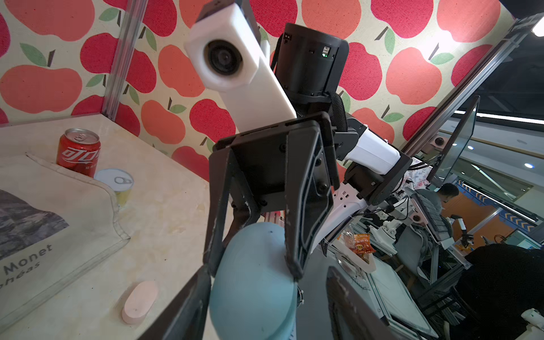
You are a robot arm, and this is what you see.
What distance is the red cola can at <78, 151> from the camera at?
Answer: 39.6 centimetres.
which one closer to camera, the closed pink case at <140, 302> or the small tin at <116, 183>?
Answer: The closed pink case.
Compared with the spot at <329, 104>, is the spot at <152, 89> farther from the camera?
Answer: Yes.
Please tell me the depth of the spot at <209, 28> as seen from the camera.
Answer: 9.6 centimetres.
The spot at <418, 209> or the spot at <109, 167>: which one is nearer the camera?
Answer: The spot at <109, 167>.
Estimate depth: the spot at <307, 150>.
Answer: 11.5 centimetres.
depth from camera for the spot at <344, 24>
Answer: 59.3 centimetres.
